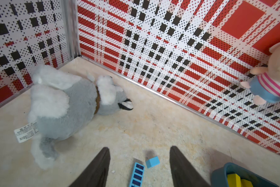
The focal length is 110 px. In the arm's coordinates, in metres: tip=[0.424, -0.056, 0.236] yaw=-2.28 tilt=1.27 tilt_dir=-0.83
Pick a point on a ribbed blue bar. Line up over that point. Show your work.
Ribbed blue bar: at (136, 175)
Spot straight below the gripper: (106, 183)
Offset right in the image ≈ 0.071 m
Offset up in the image ≈ 0.016 m
Image right, in the arm's axes = (cos(yaw), sin(yaw)) = (cos(-2.28), sin(-2.28)) = (-0.651, -0.759)
Image up, in the arm's axes = (-sin(yaw), cos(yaw)) = (0.759, -0.651)
Move = offset right × image right + offset up × image up = 0.071 × (-0.651, -0.759) + 0.016 × (0.759, -0.651) = (-0.034, -0.064) m
Goal = tip + move = (0.424, -0.056) + (-0.034, -0.064) = (0.390, -0.120) m
Distance to move = √((-0.034)² + (-0.064)²) = 0.072 m
Already lined up (within 0.02 m)? 0.072 ≥ 0.02, so no
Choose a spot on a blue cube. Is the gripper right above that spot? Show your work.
Blue cube: at (152, 161)
Spot straight below the gripper: (106, 183)
Offset right in the image ≈ 0.110 m
Offset up in the image ≈ 0.043 m
Image right, in the arm's axes = (cos(yaw), sin(yaw)) = (cos(-2.28), sin(-2.28)) = (-0.651, -0.759)
Image up, in the arm's axes = (-sin(yaw), cos(yaw)) = (0.759, -0.651)
Move = offset right × image right + offset up × image up = 0.110 × (-0.651, -0.759) + 0.043 × (0.759, -0.651) = (-0.039, -0.111) m
Goal = tip + move = (0.424, -0.056) + (-0.039, -0.111) = (0.385, -0.167) m
Distance to move = √((-0.039)² + (-0.111)²) = 0.118 m
Lined up (within 0.02 m)? 0.118 ≥ 0.02, so no
